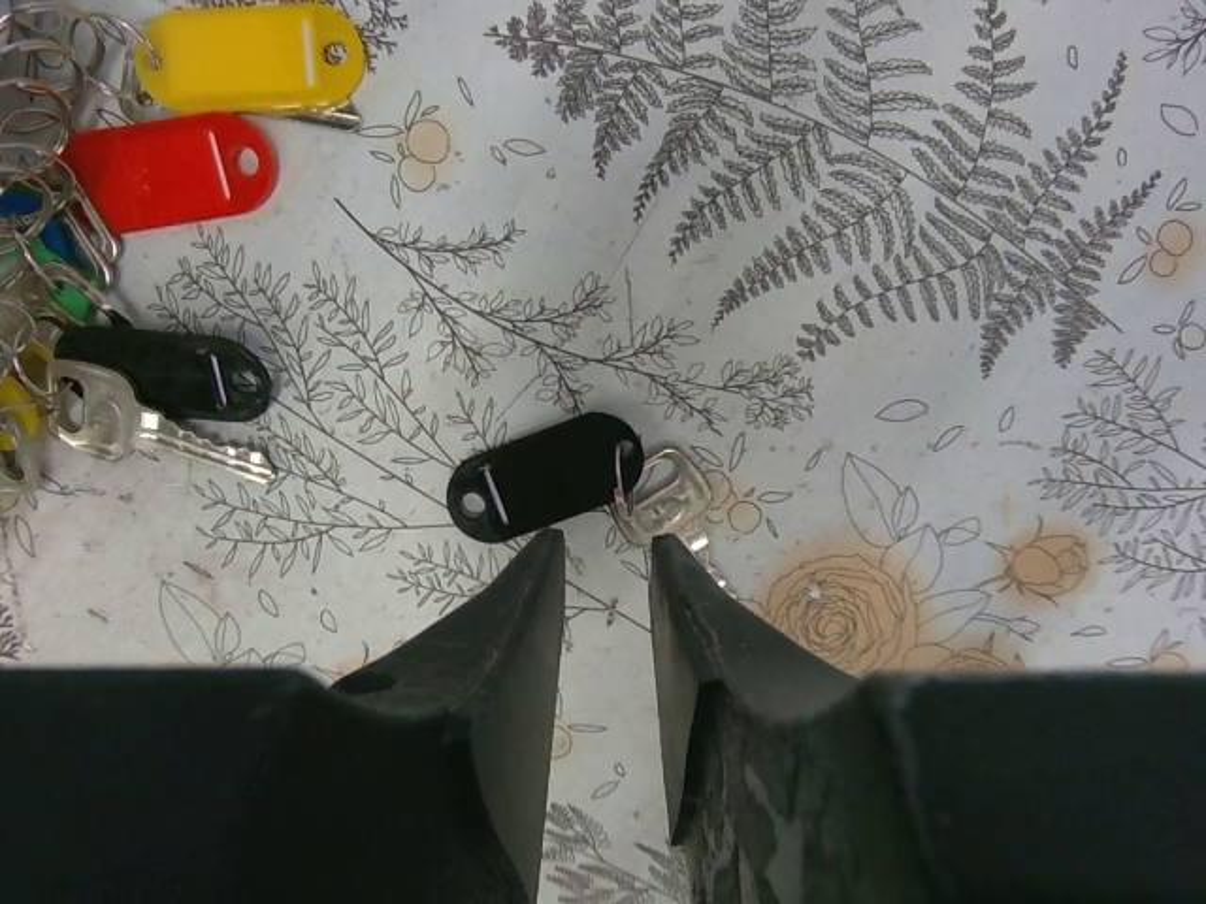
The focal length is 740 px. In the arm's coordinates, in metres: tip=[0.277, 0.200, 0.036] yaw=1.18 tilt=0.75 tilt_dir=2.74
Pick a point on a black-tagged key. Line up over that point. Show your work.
Black-tagged key: pixel (547, 477)
Spot straight below the gripper: (606, 521)
Gap right in the image: about -0.014 m
Gap up in the image: about 0.011 m
Image right, in the arm's axes = (cos(yaw), sin(yaw)) = (cos(1.18), sin(1.18)) = (0.381, 0.925)
Image up, in the arm's axes = (-sin(yaw), cos(yaw)) = (-0.925, 0.381)
Move = gap right * image right + gap up * image up = -0.014 * (0.381, 0.925) + 0.011 * (-0.925, 0.381) = (-0.016, -0.009) m
Target = tip + move = (0.277, 0.200) + (-0.016, -0.009) = (0.261, 0.191) m
Length of the move = sqrt((-0.016)^2 + (-0.009)^2) = 0.018 m
Already lined up (within 0.02 m)? 0.018 < 0.02, so yes
